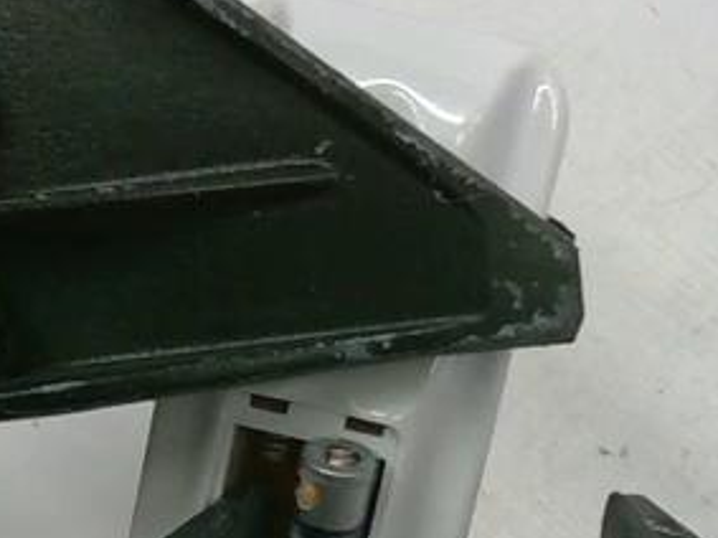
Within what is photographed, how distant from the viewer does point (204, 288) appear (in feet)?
0.413

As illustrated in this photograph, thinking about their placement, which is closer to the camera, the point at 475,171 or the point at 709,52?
the point at 475,171

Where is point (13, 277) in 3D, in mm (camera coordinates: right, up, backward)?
(-42, -1, -126)

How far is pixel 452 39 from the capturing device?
13.9 centimetres

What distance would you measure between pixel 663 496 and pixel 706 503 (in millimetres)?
13

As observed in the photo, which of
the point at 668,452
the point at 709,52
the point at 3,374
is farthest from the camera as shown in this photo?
the point at 709,52

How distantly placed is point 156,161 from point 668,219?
0.882ft

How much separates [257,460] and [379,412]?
0.063 ft

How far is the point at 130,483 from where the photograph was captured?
0.340 metres

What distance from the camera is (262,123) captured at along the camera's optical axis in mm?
126

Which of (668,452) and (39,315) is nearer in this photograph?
(39,315)

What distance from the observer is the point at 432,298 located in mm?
125

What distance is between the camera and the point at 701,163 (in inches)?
14.50

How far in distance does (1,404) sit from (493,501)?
0.716 ft

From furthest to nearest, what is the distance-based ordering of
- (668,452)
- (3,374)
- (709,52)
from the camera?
1. (709,52)
2. (668,452)
3. (3,374)

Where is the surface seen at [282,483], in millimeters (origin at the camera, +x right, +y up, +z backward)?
(-11, -30, -139)

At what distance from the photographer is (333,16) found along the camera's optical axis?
0.142 metres

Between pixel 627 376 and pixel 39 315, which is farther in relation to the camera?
pixel 627 376

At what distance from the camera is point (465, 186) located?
0.409 feet

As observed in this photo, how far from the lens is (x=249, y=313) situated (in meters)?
0.126

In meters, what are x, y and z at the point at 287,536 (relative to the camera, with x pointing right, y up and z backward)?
(-0.010, -0.038, -0.139)

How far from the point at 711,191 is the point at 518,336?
0.859 ft

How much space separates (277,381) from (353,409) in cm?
1.1
